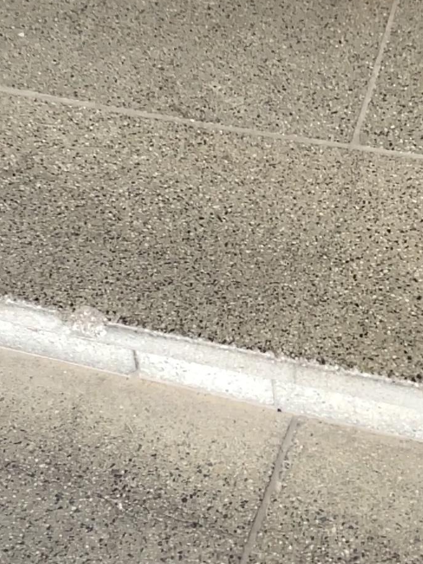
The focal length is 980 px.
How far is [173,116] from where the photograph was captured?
1465 millimetres

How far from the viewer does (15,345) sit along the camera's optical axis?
1.35m

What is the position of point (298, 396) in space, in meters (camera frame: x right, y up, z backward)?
(0.11, -0.14, -1.21)

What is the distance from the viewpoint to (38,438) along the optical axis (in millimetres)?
1248

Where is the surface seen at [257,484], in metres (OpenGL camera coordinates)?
(0.05, -0.23, -1.17)

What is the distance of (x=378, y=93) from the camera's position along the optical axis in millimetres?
1465

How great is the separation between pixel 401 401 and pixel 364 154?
38 centimetres

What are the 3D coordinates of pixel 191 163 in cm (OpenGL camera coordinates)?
(-3, 17, -138)

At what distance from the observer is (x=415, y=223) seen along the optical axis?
1.25 metres

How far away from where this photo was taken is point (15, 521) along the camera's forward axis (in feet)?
3.82

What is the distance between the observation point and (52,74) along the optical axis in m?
1.57

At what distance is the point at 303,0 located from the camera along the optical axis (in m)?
1.69

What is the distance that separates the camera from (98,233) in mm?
1289

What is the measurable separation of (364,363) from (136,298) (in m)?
0.29
